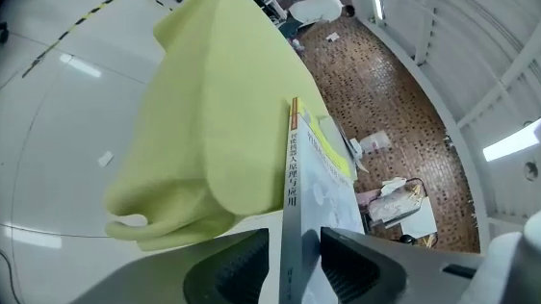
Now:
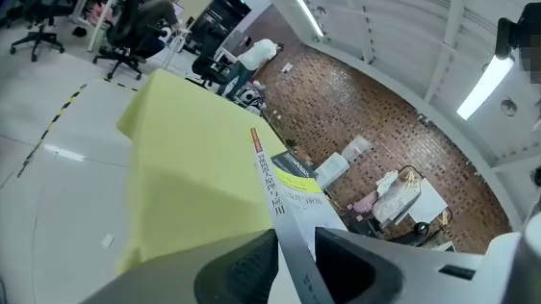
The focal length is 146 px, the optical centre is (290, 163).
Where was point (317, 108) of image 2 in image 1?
[350, 88]
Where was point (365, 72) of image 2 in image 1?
[410, 72]
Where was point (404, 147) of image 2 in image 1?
[420, 160]
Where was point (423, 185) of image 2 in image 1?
[424, 202]
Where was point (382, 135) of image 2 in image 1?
[405, 139]
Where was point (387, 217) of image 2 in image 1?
[380, 218]
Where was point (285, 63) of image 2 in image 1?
[332, 31]
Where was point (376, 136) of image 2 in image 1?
[399, 138]
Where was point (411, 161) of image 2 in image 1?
[421, 175]
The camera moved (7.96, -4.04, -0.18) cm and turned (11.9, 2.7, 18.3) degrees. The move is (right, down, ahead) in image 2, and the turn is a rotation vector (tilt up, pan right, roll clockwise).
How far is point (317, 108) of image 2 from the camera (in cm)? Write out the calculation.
In image 1: (350, 88)
Lens distortion: too large to triangulate
Depth by eye ≈ 319.7 cm
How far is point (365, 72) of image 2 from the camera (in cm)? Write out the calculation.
In image 1: (410, 72)
Lens distortion: too large to triangulate
Depth by eye ≈ 274.2 cm
